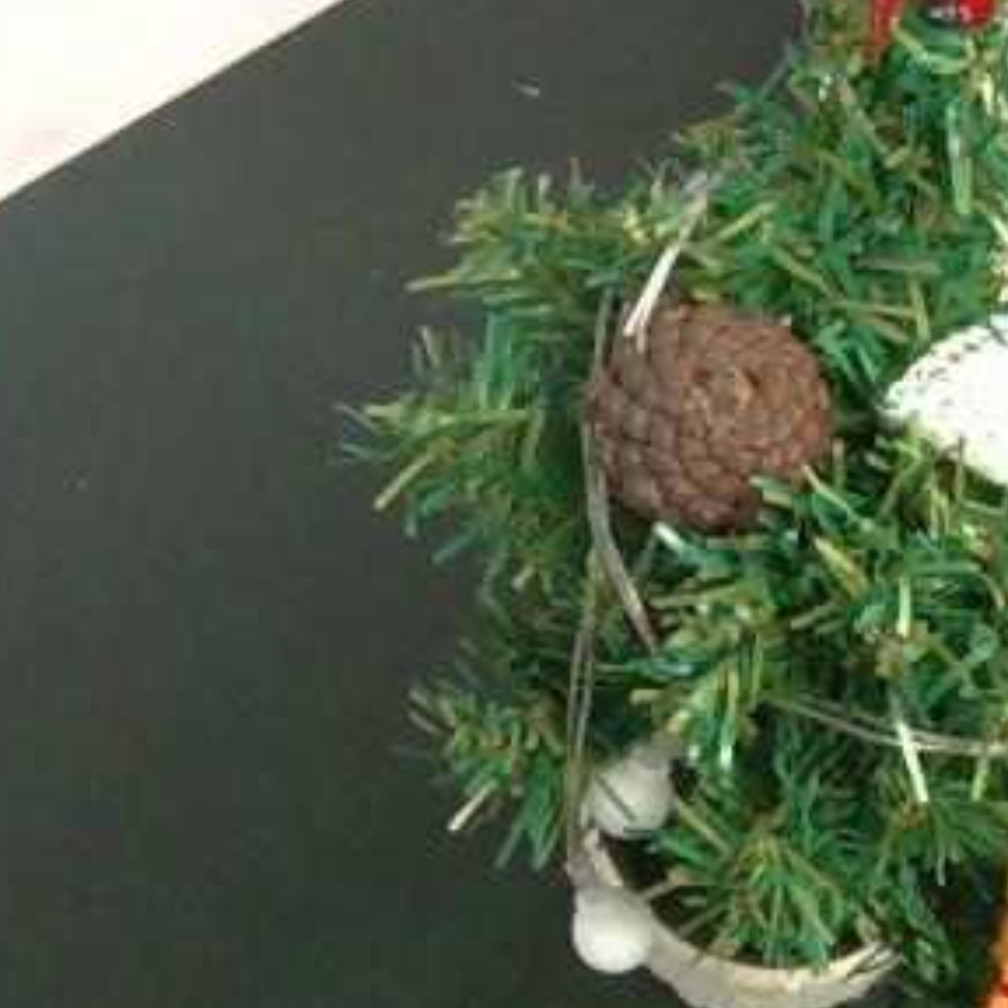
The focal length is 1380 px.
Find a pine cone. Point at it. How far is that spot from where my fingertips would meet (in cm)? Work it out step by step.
Where the fingertips would meet: at (579, 922), depth ≈ 9.6 cm
Pine cone: at (712, 411), depth ≈ 21.3 cm
Ahead = object depth - fingertip depth = 21.3 - 9.6 = 11.7 cm
Right of the fingertips ≈ 2.1 cm
Down from the fingertips ≈ -3.9 cm
Straight-line distance = √(ahead² + right² + down²) = √(11.7² + 2.1² + (-3.9)²) = 12.5 cm
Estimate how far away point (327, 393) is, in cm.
56.9
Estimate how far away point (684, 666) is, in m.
0.206
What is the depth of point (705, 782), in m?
0.225
